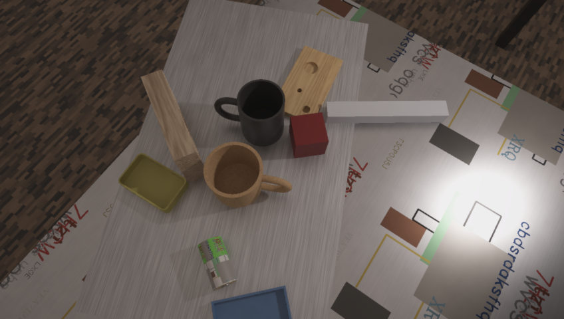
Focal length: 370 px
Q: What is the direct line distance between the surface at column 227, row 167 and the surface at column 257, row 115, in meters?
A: About 0.10 m
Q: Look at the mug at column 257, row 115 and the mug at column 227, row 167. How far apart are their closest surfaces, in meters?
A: About 0.03 m
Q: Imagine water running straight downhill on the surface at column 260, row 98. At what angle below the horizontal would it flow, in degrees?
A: About 90 degrees
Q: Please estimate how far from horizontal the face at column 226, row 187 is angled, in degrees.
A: About 0 degrees
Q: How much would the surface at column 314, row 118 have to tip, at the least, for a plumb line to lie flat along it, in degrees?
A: About 90 degrees
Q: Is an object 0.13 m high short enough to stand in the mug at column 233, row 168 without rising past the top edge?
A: No
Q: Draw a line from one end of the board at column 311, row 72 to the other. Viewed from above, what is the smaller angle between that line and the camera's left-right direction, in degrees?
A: About 65 degrees
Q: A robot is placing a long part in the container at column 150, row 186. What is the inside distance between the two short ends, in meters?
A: About 0.08 m
